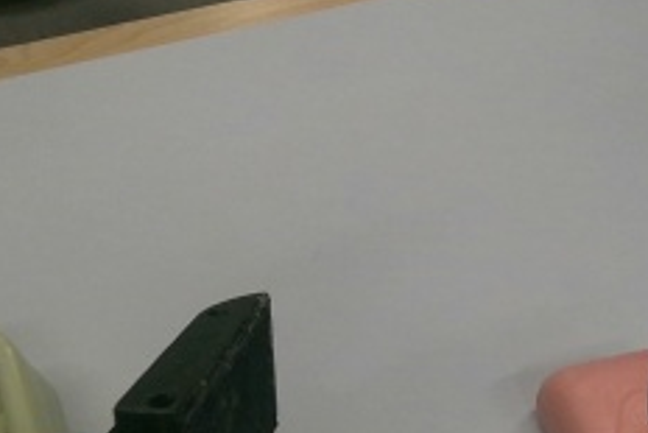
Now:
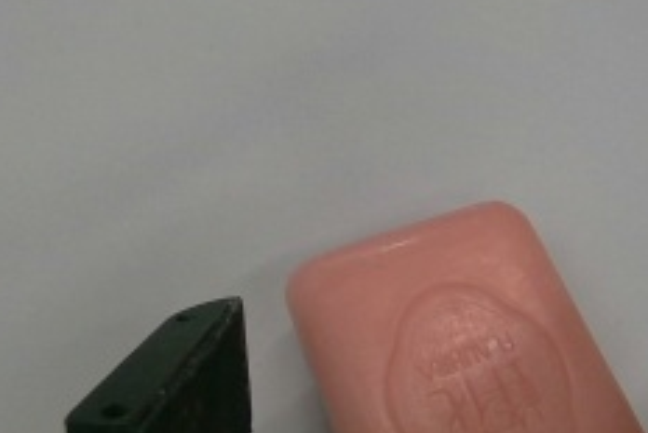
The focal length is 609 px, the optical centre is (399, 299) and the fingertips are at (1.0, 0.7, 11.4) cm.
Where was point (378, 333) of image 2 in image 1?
[610, 408]
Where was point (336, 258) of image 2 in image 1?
[581, 366]
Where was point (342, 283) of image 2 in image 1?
[589, 379]
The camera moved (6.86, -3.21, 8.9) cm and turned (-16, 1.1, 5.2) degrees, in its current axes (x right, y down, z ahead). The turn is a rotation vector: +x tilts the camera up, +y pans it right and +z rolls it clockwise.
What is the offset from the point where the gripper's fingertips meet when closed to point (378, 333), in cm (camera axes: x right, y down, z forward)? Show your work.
Match in image 1: (610, 408)
Lens distortion: small
Without the rotation = (610, 408) rotated by (16, -1.1, -5.2) degrees = (597, 218)
Shift in x = 597 - 378 = 219 px
Pixels from centre = 597 - 399 = 198 px
Depth = (focal length * move right - pixels from centre * move ahead) / shift = (609 * 6.86 - 198 * 8.9) / 219 = (4177.74 - 1762.2) / 219 = 2415.54 / 219 = 11.0 cm
Right of the camera = (x - centre x) * depth / focal length = (378 - 399) * 11.0 / 609 = -0.4 cm
Down from the camera = (y - centre y) * depth / focal length = (333 - 299) * 11.0 / 609 = 0.6 cm
From the fingertips = (right, down, depth) - fingertips = (-0.4, 0.6, 11.0) - (1.0, 0.7, 11.4) = (-1.4, -0.1, -0.4) cm
Between the fingers? yes
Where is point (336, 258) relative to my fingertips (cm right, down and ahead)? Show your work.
Match in image 1: (581, 366)
Lens distortion: small
Without the rotation = (581, 366) rotated by (16, -1.1, -5.2) degrees = (568, 178)
Shift in x = 568 - 336 = 232 px
Pixels from centre = 568 - 399 = 169 px
Depth = (focal length * move right - pixels from centre * move ahead) / shift = (609 * 6.86 - 169 * 8.9) / 232 = (4177.74 - 1504.1) / 232 = 2673.64 / 232 = 11.5 cm
Right of the camera = (x - centre x) * depth / focal length = (336 - 399) * 11.5 / 609 = -1.2 cm
Down from the camera = (y - centre y) * depth / focal length = (258 - 299) * 11.5 / 609 = -0.8 cm
From the fingertips = (right, down, depth) - fingertips = (-1.2, -0.8, 11.5) - (1.0, 0.7, 11.4) = (-2.2, -1.5, 0.1) cm
Between the fingers? maybe
